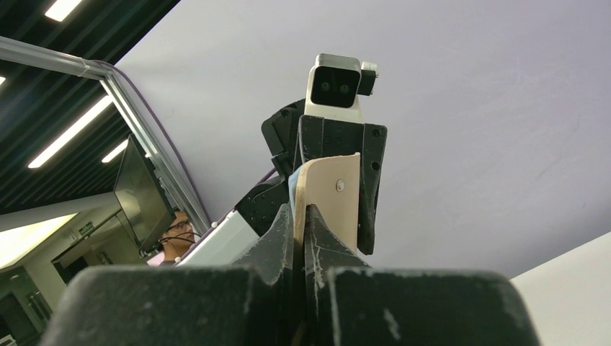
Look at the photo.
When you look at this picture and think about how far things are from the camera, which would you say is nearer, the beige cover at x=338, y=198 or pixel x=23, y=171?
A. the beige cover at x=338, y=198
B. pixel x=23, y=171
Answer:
A
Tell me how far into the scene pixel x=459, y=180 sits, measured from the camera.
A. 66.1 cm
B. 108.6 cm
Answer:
A
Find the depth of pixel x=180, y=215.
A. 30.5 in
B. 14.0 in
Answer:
A
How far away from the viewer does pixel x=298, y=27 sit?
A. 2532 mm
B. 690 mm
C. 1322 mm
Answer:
B
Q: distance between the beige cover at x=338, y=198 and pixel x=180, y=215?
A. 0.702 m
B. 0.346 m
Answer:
A
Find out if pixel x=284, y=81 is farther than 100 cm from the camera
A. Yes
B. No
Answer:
B
